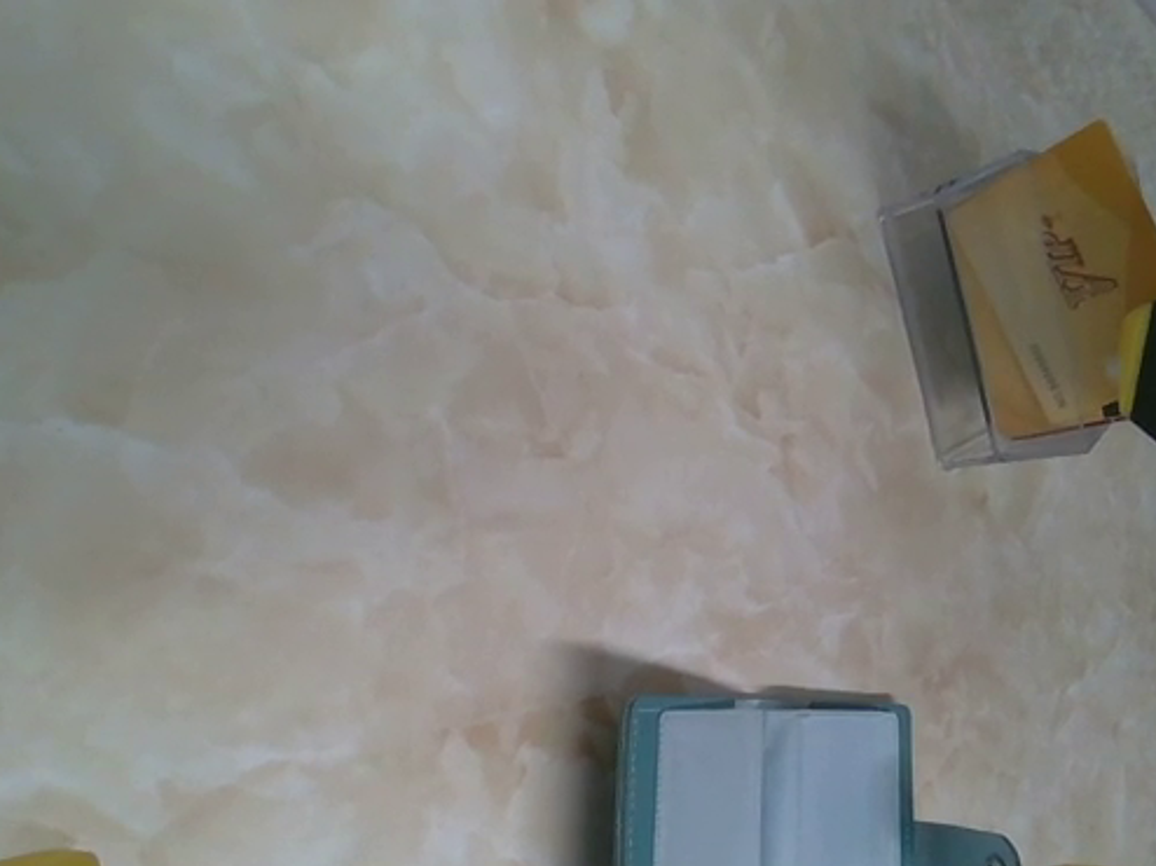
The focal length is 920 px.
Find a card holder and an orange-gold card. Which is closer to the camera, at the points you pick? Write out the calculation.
Card holder: at (773, 848), depth ≈ 27.3 cm
Orange-gold card: at (1058, 246), depth ≈ 32.0 cm
Compare the depths: 27.3 < 32.0
Closer to the camera: card holder
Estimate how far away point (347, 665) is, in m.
0.203
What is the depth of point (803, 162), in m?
0.327
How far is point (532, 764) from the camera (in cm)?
23.3
